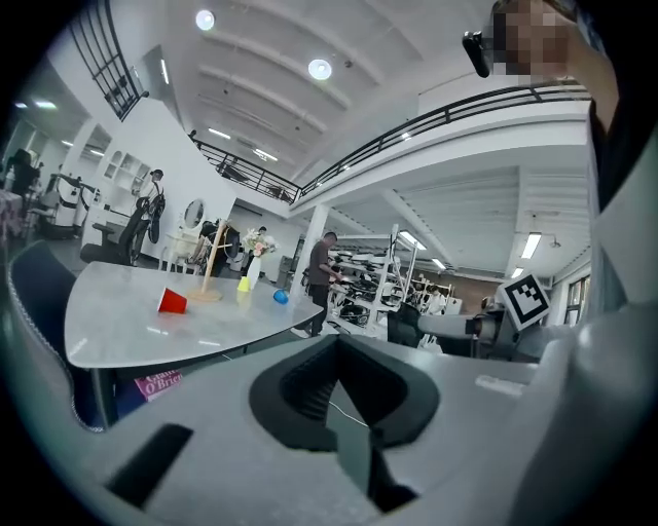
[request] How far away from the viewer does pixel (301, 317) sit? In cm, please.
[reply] 72.8 cm
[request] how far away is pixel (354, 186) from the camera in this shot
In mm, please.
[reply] 2470 mm
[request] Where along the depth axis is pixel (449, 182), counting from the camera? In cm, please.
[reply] 184.0 cm
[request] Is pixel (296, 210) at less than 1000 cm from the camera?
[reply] yes
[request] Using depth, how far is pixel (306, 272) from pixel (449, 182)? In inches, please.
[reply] 115.6 in
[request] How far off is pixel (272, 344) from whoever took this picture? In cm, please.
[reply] 155.0 cm
